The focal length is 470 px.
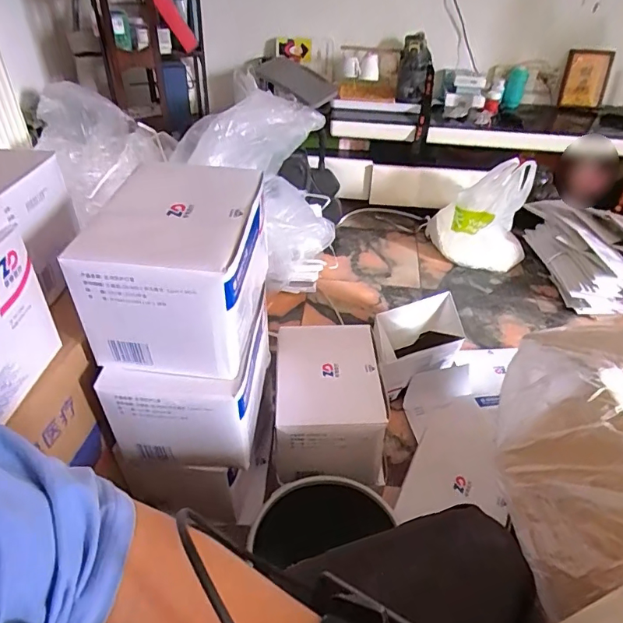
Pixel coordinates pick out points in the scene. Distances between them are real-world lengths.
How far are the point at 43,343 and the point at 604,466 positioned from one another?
27.05 inches

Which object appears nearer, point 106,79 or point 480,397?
point 480,397

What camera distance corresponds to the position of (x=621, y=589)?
1.573 feet

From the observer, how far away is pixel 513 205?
165.7 cm

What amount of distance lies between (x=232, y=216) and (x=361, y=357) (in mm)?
404

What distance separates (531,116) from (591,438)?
1.79 m

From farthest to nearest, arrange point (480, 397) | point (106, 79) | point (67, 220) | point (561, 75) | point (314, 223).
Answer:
point (561, 75) → point (106, 79) → point (314, 223) → point (480, 397) → point (67, 220)

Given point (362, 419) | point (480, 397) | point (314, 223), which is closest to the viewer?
point (362, 419)

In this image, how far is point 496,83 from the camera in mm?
1941

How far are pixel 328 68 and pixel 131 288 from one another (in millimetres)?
2079

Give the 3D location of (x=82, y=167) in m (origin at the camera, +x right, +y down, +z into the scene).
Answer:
(-0.714, -0.452, 1.484)

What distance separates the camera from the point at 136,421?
64.1cm

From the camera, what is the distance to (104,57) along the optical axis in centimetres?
163.7

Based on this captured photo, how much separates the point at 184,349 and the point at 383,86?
174.4 centimetres

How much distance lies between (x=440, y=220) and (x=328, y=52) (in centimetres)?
101.0

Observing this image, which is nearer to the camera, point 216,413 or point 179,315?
point 179,315

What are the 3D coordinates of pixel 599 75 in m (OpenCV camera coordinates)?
(1.185, -0.970, 1.954)

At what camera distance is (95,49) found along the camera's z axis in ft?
5.37

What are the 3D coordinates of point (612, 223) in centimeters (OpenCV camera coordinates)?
(110.5, -32.2, 174.3)

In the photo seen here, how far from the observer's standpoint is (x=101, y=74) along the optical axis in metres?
1.78

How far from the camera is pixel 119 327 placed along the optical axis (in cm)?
58.1

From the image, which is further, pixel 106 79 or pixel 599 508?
pixel 106 79

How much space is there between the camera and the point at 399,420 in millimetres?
1217
